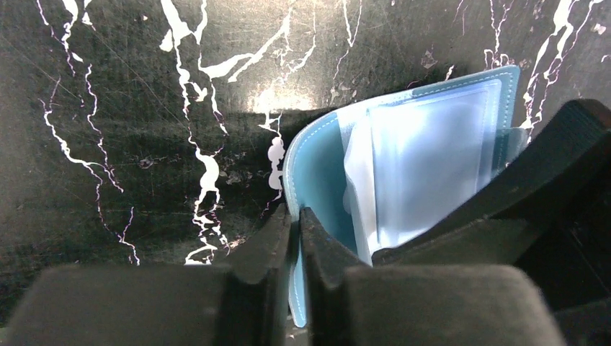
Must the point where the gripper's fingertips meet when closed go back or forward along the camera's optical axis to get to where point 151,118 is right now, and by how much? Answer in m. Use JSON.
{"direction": "back", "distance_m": 0.020}

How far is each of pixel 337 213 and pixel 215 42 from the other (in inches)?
4.06

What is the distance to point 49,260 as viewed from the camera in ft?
0.47

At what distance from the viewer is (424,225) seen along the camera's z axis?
0.665 feet

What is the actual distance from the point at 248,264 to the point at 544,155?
124 mm

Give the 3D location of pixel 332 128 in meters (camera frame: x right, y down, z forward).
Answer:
(0.016, -0.023, 0.154)

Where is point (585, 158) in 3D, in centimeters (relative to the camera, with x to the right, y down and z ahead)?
(10.2, -0.6, 11.0)

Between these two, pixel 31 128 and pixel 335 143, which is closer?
pixel 31 128

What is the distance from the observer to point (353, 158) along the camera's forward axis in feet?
0.55

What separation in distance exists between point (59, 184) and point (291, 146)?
9.9cm

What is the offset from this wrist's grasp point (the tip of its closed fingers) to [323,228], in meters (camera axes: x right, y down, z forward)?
(0.011, 0.001, -0.037)

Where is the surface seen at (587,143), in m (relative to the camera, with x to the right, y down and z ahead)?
(0.102, -0.011, 0.109)

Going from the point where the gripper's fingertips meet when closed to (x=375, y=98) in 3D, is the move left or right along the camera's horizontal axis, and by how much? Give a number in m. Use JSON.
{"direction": "right", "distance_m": 0.041}

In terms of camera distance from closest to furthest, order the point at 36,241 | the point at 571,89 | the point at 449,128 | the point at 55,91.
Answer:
the point at 55,91, the point at 36,241, the point at 449,128, the point at 571,89

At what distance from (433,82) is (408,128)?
0.03 m

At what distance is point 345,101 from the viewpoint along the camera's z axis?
0.16m

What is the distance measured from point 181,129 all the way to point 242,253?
7.2cm

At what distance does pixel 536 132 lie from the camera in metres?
0.21

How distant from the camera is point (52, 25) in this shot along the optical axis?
106 millimetres

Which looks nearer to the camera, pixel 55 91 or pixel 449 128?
pixel 55 91

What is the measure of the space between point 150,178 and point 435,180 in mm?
161

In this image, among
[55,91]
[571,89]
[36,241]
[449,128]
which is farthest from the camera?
[571,89]

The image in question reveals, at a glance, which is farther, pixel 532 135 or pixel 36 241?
pixel 532 135

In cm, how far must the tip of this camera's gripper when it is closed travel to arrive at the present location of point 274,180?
2.2

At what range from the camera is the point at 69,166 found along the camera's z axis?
12.7cm

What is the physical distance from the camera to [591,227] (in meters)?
0.11

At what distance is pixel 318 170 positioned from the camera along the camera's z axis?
6.09 inches
